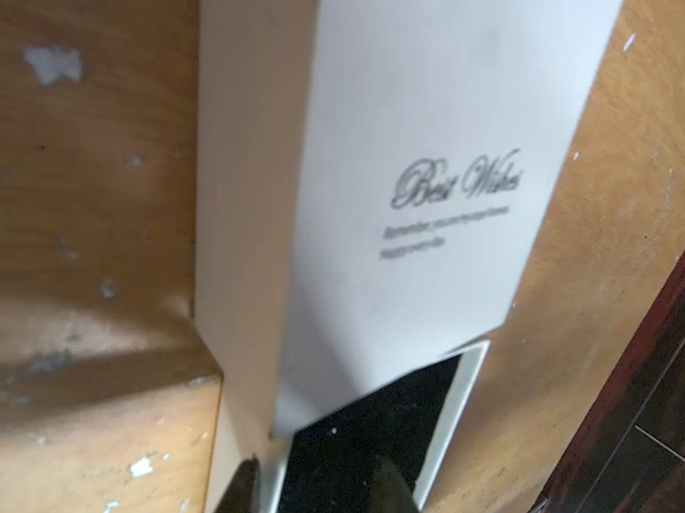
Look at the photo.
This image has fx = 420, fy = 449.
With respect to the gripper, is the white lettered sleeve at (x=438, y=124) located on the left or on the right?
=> Pretty sure it's right.
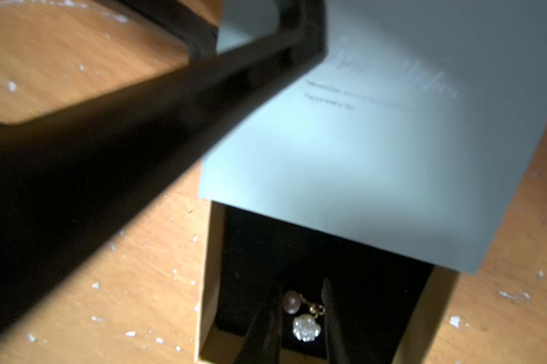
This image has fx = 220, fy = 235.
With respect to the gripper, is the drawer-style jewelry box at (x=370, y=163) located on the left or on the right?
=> Pretty sure it's right.
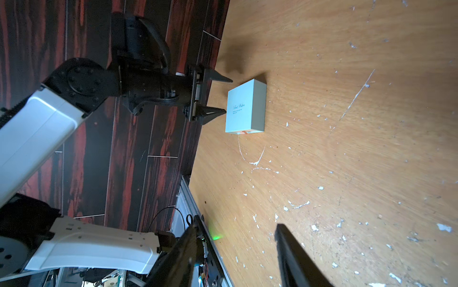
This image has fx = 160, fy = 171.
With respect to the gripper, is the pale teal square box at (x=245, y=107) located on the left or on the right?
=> Pretty sure it's right.
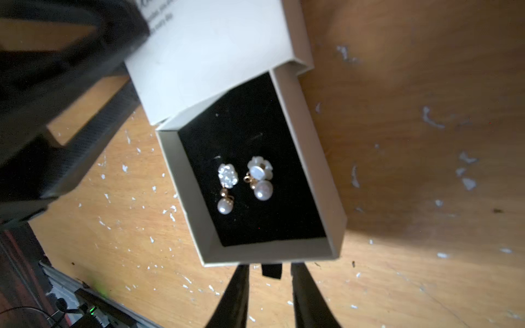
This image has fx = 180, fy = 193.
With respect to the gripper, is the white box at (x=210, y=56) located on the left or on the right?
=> Pretty sure it's left.
